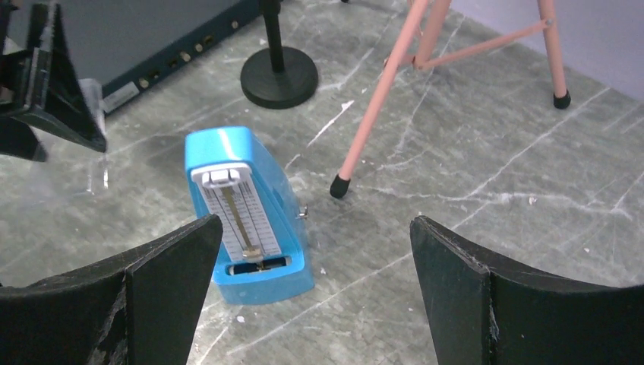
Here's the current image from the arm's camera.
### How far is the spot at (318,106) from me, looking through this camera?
The photo places the spot at (318,106) at a depth of 455 mm.

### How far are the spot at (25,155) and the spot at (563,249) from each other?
distance from the spot at (25,155) to the spot at (563,249) is roughly 558 mm

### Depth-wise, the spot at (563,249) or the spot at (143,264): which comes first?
Looking at the spot at (563,249) and the spot at (143,264), the camera sits closer to the spot at (143,264).

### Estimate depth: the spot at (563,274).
In this image, the depth of the spot at (563,274) is roughly 357 mm.

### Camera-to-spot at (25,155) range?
From the lens, the spot at (25,155) is about 299 mm away.

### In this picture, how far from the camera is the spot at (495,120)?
The depth of the spot at (495,120) is 453 mm.

